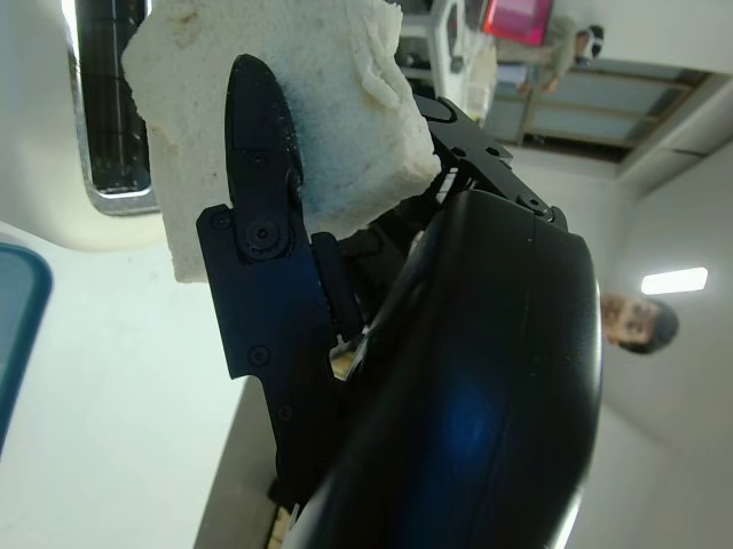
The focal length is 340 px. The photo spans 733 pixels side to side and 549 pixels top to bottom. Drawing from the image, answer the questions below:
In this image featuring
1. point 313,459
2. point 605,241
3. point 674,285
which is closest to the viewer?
point 313,459

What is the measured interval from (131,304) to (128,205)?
23.8 centimetres

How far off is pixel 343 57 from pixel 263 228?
0.178ft

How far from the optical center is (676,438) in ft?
7.09

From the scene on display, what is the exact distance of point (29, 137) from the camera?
121mm

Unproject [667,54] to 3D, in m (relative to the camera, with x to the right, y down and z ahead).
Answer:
(2.030, -1.397, 2.156)

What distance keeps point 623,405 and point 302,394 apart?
3556mm

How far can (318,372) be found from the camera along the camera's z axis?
0.236 feet

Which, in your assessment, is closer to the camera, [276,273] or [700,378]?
[276,273]

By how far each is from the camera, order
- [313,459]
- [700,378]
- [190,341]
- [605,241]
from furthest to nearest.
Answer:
[605,241], [700,378], [190,341], [313,459]

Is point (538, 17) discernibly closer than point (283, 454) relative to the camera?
No

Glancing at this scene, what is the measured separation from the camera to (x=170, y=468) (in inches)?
18.89

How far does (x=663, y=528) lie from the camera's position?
6.435ft

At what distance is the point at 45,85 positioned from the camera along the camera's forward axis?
0.12m

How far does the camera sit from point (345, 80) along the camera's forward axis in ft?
0.31

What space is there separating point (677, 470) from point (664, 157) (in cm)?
284.5

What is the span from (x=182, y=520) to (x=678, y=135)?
14.181ft

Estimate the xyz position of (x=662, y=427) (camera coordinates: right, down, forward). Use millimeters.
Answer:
(2106, 1086, 2299)

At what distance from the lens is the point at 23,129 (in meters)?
0.12

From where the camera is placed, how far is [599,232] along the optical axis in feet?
12.73

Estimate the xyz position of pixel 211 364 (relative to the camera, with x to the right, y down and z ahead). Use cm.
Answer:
(-21.2, 14.1, 50.8)

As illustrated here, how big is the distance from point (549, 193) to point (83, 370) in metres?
4.72

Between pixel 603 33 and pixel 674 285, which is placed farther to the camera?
pixel 674 285
